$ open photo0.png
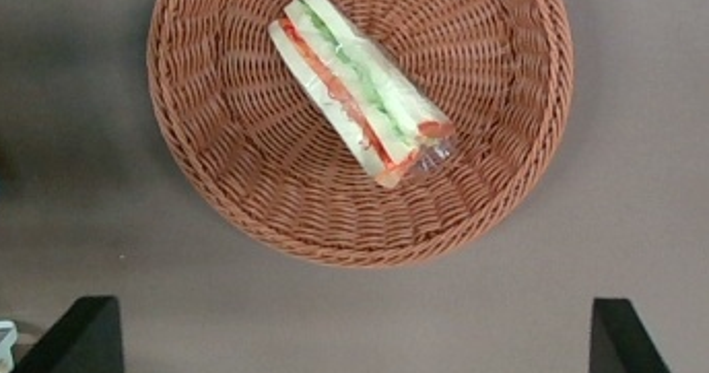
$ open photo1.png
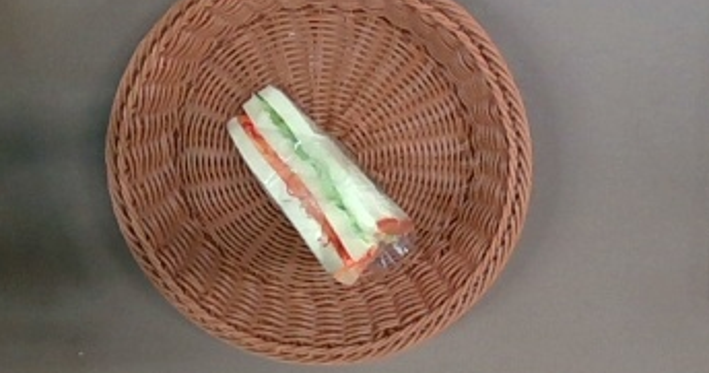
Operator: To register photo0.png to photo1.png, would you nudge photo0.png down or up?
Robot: down
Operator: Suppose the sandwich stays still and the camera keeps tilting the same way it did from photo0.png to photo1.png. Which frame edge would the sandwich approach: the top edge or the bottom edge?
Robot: the bottom edge
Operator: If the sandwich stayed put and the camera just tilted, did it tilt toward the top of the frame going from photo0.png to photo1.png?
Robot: yes
